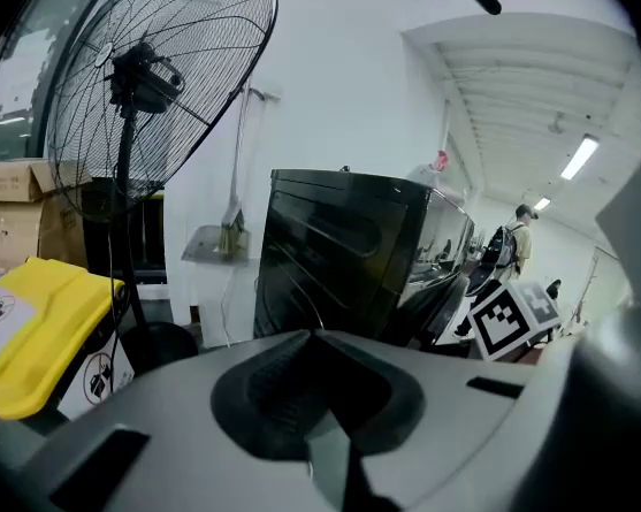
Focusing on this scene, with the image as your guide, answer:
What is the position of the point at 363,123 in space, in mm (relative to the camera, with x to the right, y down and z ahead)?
(275, -816, 899)

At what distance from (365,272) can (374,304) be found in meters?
0.047

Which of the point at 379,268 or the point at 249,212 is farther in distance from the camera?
the point at 249,212

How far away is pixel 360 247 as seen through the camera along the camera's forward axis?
0.254 m

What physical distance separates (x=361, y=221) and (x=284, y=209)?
0.852 ft

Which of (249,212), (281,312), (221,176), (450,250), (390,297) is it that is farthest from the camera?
(249,212)

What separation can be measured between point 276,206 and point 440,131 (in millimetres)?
2267

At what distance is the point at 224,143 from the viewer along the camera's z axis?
0.553 meters

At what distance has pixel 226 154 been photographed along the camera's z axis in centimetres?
57.7

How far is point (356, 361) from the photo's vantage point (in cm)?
7.6

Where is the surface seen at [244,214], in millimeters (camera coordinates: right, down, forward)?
(-351, -191, 744)

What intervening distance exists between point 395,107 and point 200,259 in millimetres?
1563

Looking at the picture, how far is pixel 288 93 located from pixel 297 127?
16.5 centimetres

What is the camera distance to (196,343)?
72.0 cm

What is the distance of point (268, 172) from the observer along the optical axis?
724mm

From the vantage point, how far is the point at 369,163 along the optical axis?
3.505ft

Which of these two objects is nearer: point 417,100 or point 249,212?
point 249,212

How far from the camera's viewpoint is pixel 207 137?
50.9cm

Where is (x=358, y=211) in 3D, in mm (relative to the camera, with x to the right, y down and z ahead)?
(58, -67, 254)

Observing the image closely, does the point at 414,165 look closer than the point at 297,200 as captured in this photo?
No

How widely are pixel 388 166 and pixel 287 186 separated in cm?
109.6

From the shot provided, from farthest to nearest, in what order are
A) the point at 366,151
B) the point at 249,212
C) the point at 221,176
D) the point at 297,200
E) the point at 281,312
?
1. the point at 366,151
2. the point at 249,212
3. the point at 221,176
4. the point at 281,312
5. the point at 297,200

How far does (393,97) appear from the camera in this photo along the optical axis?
0.939 meters
